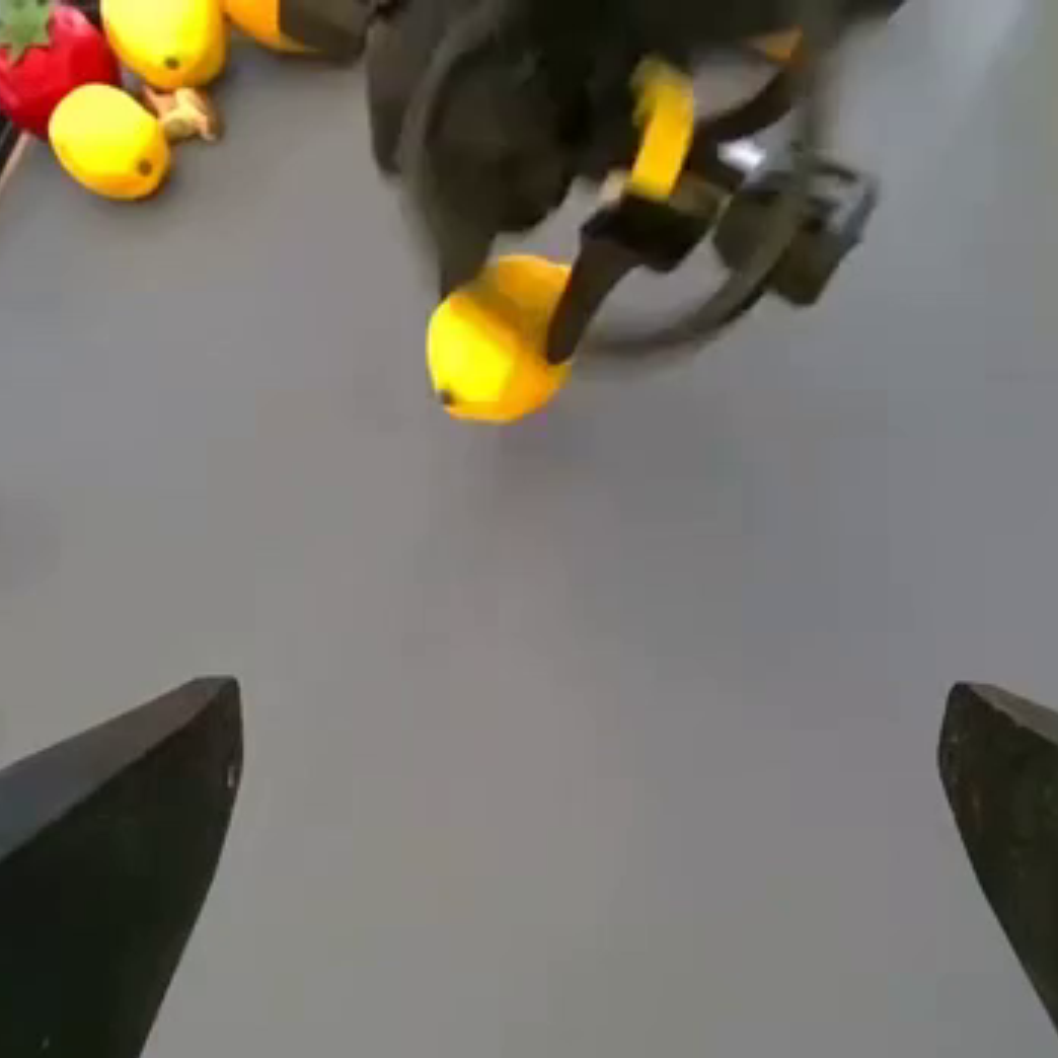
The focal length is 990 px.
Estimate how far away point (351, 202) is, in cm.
48.3
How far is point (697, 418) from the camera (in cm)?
38.0
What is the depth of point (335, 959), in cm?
30.5
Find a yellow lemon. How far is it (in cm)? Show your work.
Position in the image: (104, 132)
Opposite edges: (65, 98), (153, 186)
Size in pixels = sqrt((153 - 65)^2 + (186 - 98)^2) = 124 px
Actual size: about 6.0 cm
Depth = focal length * actual size / size in pixels = 990 * 6.0 / 124 = 47.9 cm
